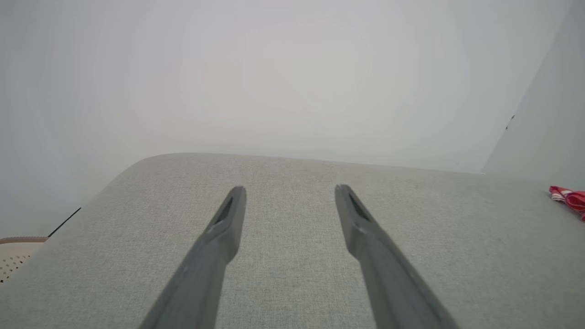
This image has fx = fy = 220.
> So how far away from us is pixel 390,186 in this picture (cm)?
Close to 38 cm.
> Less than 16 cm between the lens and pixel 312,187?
no
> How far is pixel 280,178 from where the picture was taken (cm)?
Depth: 40 cm.
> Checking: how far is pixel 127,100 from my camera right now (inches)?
Close to 19 in.
